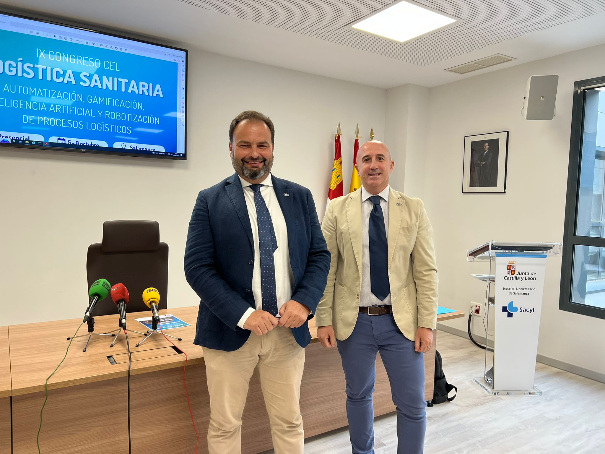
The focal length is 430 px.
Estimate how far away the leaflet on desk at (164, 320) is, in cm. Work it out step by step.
Edges: (135, 319), (190, 325)
True size across the line of sight ≈ 29.9 cm
Size in the image = √((190 − 135)² + (325 − 319)²) = 55 px
Depth = focal length × true size / size in the image = 430 × 29.9 / 55 = 233.8 cm
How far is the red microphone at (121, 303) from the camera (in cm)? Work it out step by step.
Edges: (113, 285), (126, 330)
True size across the line of sight ≈ 22.2 cm
Size in the image = √((126 − 113)² + (330 − 285)²) = 47 px
Depth = focal length × true size / size in the image = 430 × 22.2 / 47 = 203.1 cm
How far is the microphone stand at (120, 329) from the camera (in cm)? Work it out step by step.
Edges: (119, 325), (146, 336)
True size across the line of sight ≈ 14.5 cm
Size in the image = √((146 − 119)² + (336 − 325)²) = 29 px
Depth = focal length × true size / size in the image = 430 × 14.5 / 29 = 215.0 cm
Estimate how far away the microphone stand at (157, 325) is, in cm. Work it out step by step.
Edges: (140, 340), (180, 340)
True size across the line of sight ≈ 19.8 cm
Size in the image = 180 − 140 = 40 px
Depth = focal length × true size / size in the image = 430 × 19.8 / 40 = 212.8 cm
